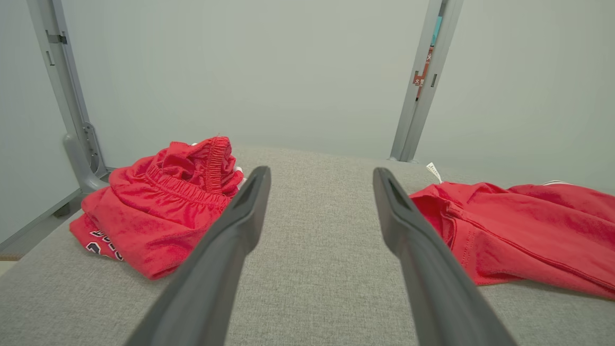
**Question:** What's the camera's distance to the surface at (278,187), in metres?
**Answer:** 0.362 m

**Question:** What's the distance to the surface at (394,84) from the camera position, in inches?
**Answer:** 27.2 in

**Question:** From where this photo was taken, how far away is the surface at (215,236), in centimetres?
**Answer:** 7.3 cm

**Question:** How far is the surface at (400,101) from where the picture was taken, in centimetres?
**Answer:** 71.2 cm

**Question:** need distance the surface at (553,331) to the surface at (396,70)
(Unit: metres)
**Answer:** 0.619 m

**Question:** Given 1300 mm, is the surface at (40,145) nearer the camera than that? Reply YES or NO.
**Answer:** YES

